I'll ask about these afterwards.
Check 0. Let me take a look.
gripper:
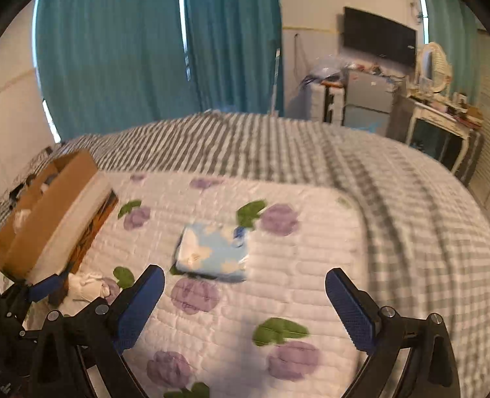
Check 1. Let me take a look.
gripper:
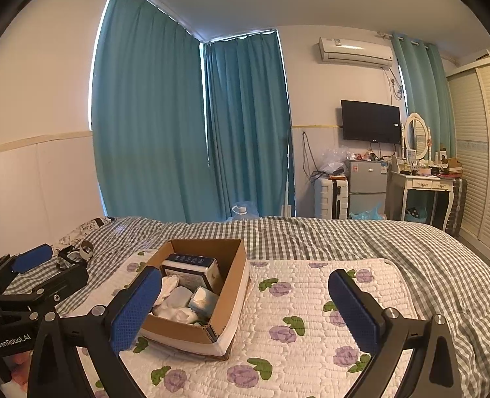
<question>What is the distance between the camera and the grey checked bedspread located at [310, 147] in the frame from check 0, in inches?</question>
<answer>14.3 in.</answer>
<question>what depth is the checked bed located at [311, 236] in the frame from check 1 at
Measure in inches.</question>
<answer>22.3 in.</answer>
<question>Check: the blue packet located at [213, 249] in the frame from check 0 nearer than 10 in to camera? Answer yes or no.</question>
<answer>Yes.</answer>
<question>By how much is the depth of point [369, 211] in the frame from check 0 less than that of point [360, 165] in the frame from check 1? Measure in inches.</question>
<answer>54.1 in.</answer>
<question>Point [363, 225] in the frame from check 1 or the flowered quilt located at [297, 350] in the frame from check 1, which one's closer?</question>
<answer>The flowered quilt located at [297, 350] in the frame from check 1.</answer>
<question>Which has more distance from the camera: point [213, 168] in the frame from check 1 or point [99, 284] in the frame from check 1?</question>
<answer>Point [213, 168] in the frame from check 1.</answer>
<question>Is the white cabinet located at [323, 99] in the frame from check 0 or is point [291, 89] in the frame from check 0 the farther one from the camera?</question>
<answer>Point [291, 89] in the frame from check 0.</answer>
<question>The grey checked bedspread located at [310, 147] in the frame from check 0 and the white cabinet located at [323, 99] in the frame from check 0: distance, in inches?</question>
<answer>48.5 in.</answer>
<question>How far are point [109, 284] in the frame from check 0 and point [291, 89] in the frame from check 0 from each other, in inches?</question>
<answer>78.0 in.</answer>
